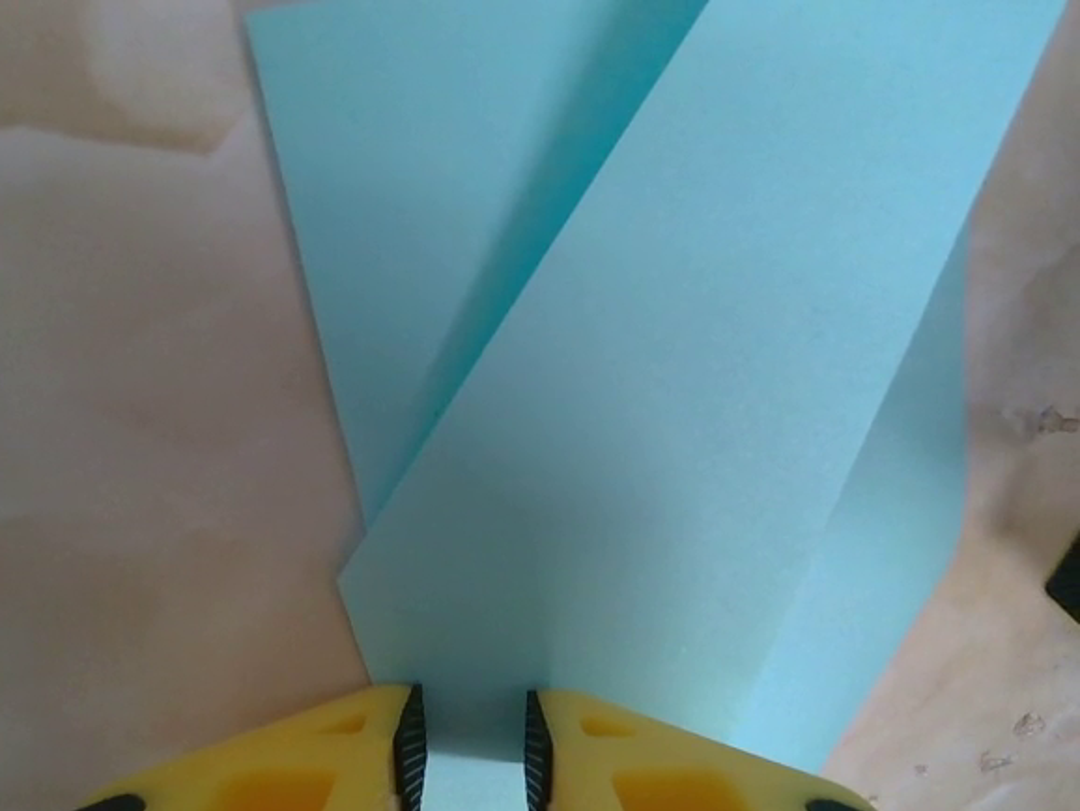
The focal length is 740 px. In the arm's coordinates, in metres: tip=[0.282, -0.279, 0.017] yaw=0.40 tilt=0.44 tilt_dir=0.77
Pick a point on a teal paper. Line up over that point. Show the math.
Teal paper: pixel (441, 129)
Where the gripper would land: (472, 716)
Offset right in the picture: about -0.004 m
Offset up in the picture: about 0.070 m
Picture right, in the arm's axes = (cos(yaw), sin(yaw)) = (cos(0.40), sin(0.40)) = (0.921, 0.389)
Picture up, in the arm's axes = (-sin(yaw), cos(yaw)) = (-0.389, 0.921)
Move = offset right * picture right + offset up * picture up = -0.004 * (0.921, 0.389) + 0.070 * (-0.389, 0.921) = (-0.031, 0.063) m
Target = tip + move = (0.282, -0.279) + (-0.031, 0.063) = (0.251, -0.216) m
Length of the move = sqrt((-0.031)^2 + 0.063^2) = 0.070 m
Lined up to begin with (within 0.02 m)? 0.070 >= 0.02, so no
